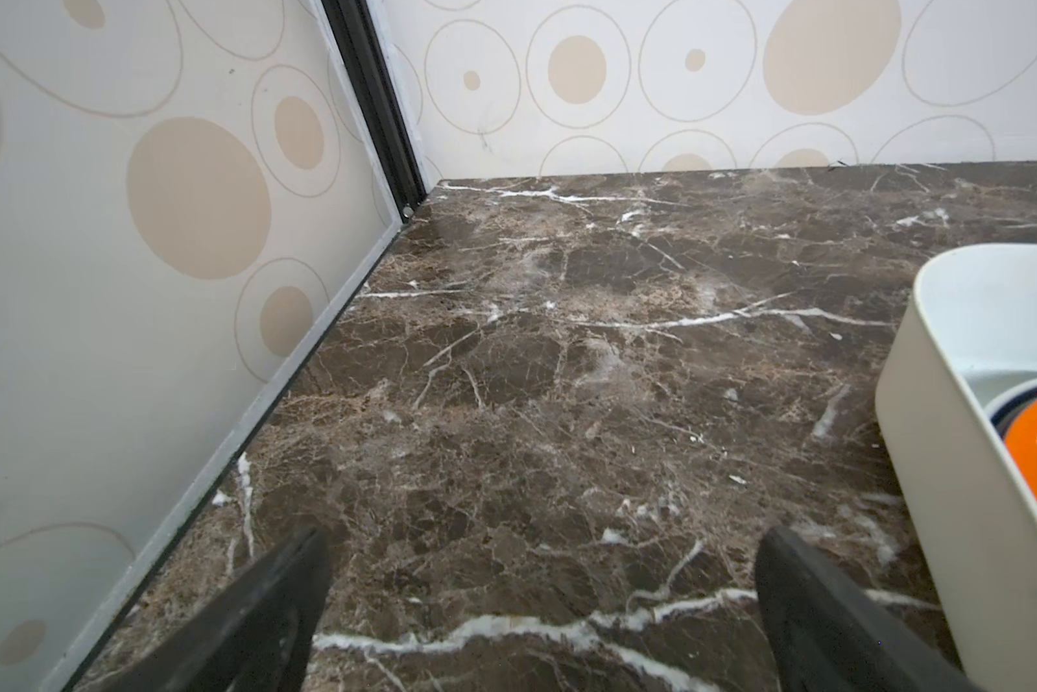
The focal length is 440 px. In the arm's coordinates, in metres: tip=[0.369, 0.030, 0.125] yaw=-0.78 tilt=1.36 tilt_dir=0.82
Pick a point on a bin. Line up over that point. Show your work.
Bin: pixel (928, 426)
Spot straight below the gripper: below the picture
Error right in the picture ≈ 0.145 m
Error up in the picture ≈ 0.060 m
Picture right, in the arm's axes = (cos(yaw), sin(yaw)) = (cos(-0.78), sin(-0.78)) = (0.711, -0.703)
Picture up, in the arm's axes = (-sin(yaw), cos(yaw)) = (0.703, 0.711)
Move = error right × picture right + error up × picture up = 0.145 × (0.711, -0.703) + 0.060 × (0.703, 0.711) = (0.145, -0.059) m
Goal = tip + move = (0.369, 0.030) + (0.145, -0.059) = (0.514, -0.029) m
Distance to move = √(0.145² + (-0.059)²) = 0.157 m
Already lined up (within 0.02 m)? 0.157 ≥ 0.02, so no
